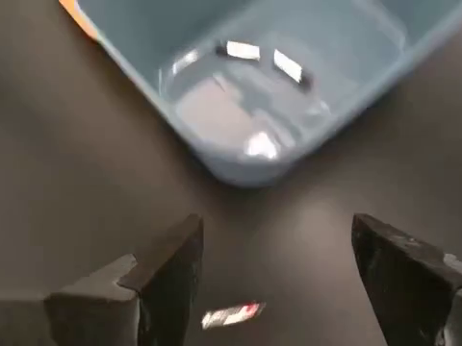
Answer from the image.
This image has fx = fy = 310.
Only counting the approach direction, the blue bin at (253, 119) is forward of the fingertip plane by 0.189 meters.
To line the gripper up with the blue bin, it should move 0.004 meters left and 0.002 meters up.
